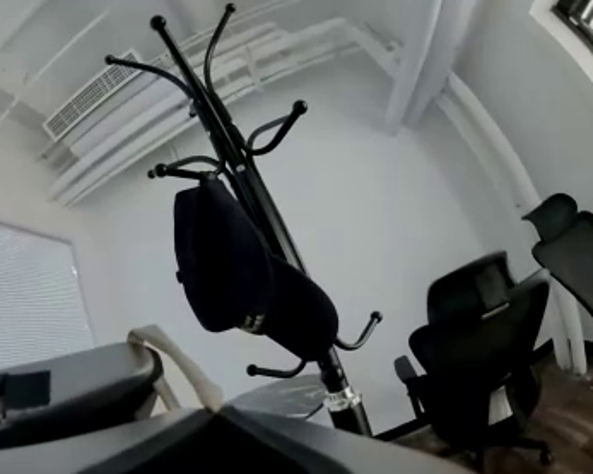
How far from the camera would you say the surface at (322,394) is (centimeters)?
Looks like 104.2 centimeters.
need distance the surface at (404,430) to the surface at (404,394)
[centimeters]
Roughly 23.8 centimeters in a straight line.
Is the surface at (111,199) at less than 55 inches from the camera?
nope
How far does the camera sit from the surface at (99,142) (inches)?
Roughly 62.7 inches.
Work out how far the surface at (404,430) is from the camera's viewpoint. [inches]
The surface at (404,430) sits about 56.5 inches away.
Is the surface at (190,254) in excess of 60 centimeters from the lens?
nope
